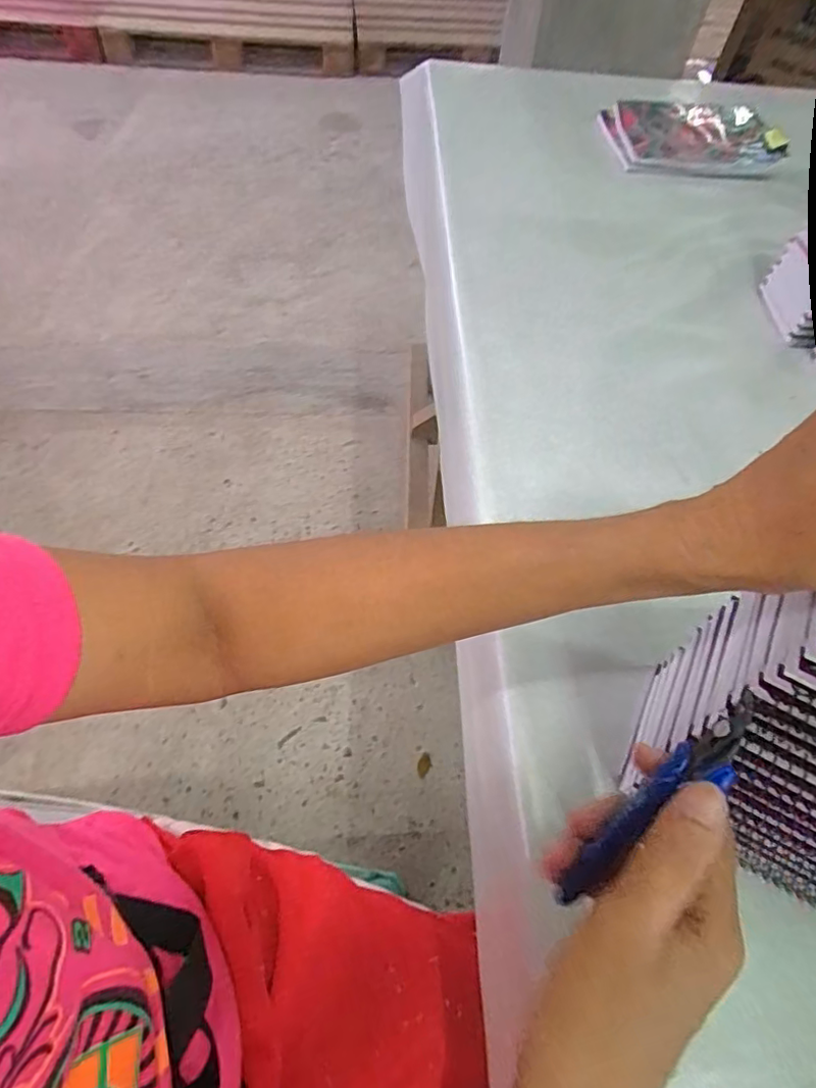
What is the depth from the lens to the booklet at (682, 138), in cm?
72.4
